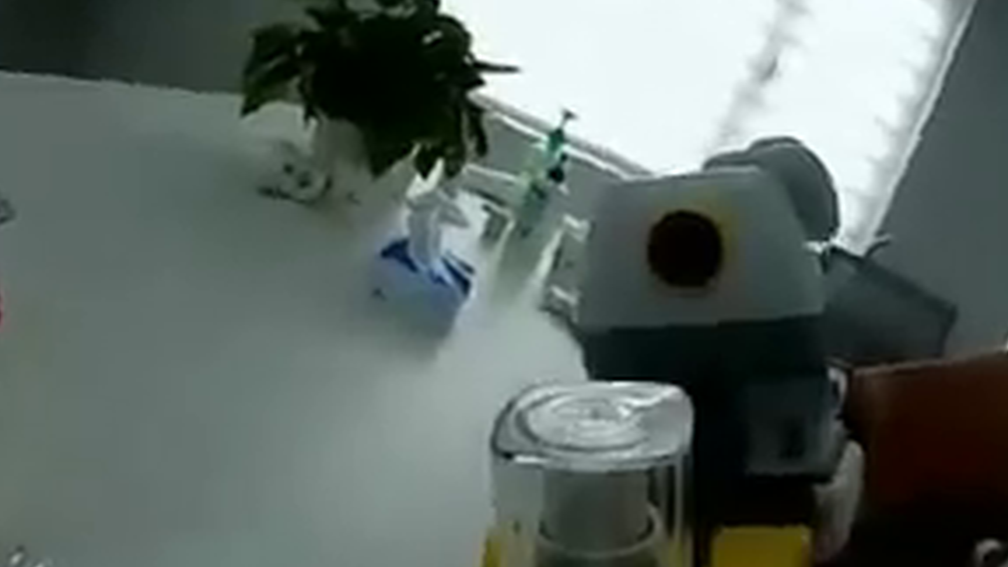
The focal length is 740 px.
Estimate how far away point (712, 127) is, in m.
2.407
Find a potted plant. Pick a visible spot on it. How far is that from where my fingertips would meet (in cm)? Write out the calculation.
Where the fingertips would meet: pixel (568, 532), depth ≈ 12.4 cm
Potted plant: pixel (383, 68), depth ≈ 98.6 cm
Ahead = object depth − fingertip depth = 98.6 − 12.4 = 86.2 cm
Right of the fingertips ≈ -27.6 cm
Down from the fingertips ≈ -30.1 cm
Total distance = √(ahead² + right² + down²) = √(86.2² + (-27.6)² + (-30.1)²) = 95.4 cm
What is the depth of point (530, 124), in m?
2.467
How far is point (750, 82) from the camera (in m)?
2.379
